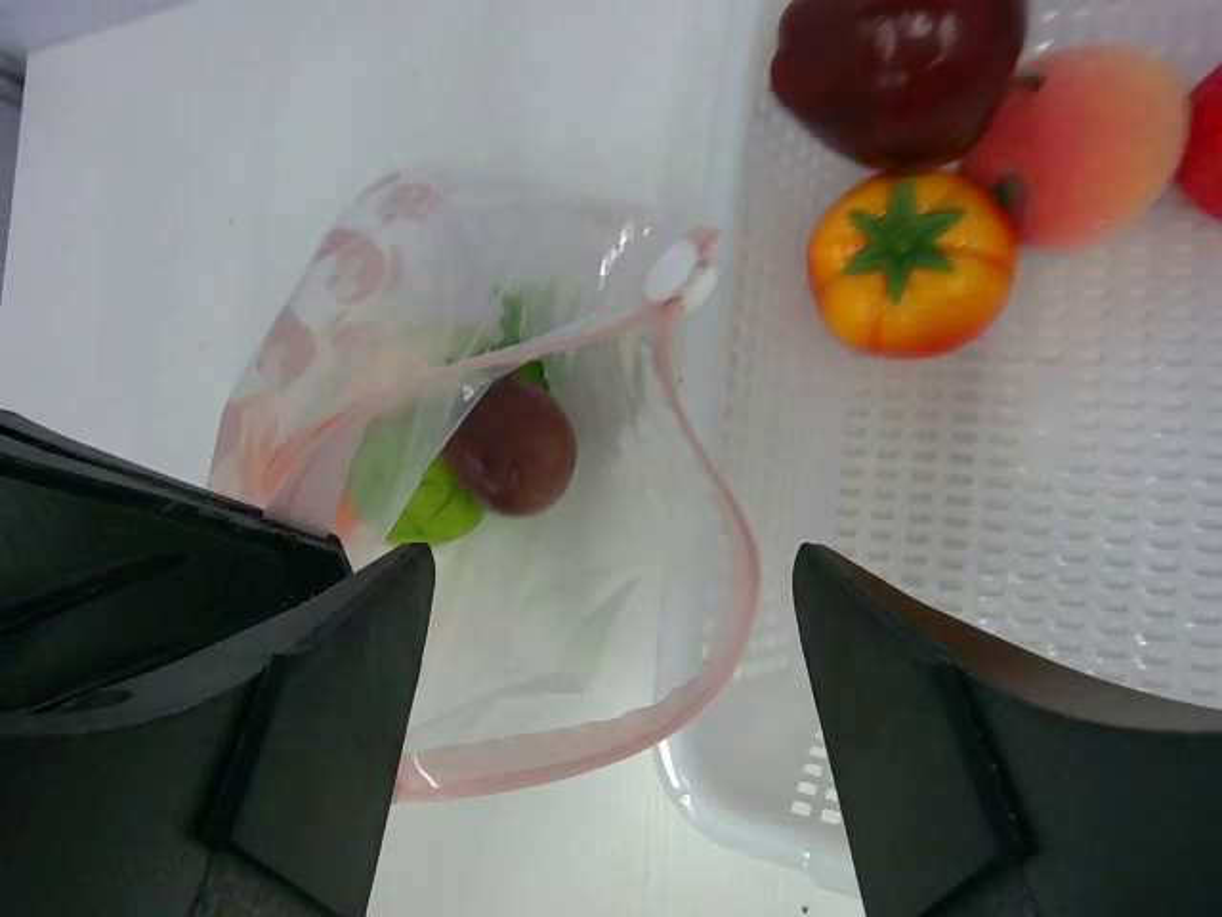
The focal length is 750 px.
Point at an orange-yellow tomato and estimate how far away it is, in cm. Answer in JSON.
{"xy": [909, 256], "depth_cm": 28.6}
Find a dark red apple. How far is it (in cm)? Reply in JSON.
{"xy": [898, 81], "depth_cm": 25.3}
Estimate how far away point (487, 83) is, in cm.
46.0
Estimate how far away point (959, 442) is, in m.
0.336
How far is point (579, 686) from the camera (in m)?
0.398
